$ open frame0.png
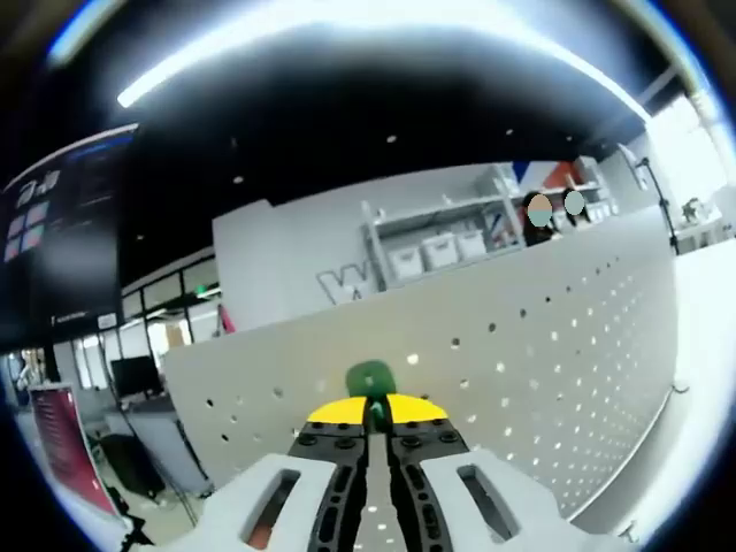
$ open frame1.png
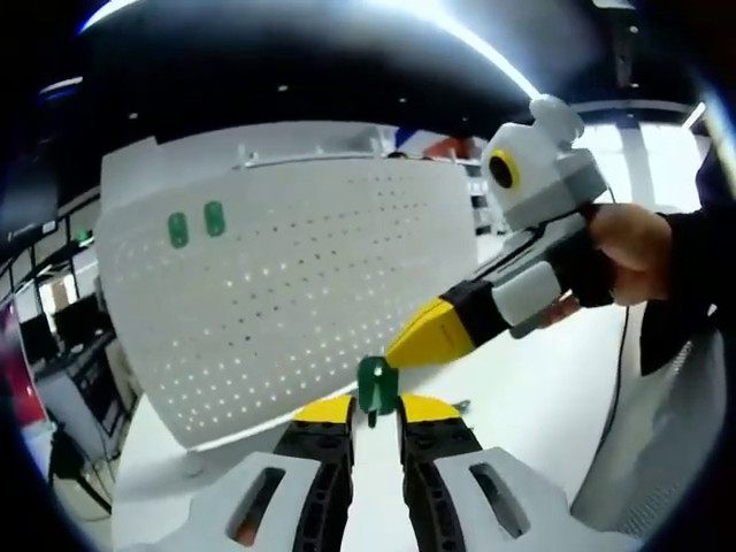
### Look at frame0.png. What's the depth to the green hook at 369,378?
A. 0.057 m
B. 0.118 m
B

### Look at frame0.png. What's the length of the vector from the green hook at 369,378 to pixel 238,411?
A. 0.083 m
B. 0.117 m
A

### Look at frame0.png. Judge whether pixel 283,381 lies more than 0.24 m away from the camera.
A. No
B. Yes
A

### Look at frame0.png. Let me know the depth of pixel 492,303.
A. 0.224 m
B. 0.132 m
B

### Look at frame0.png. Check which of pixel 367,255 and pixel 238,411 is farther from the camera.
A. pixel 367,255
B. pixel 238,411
A

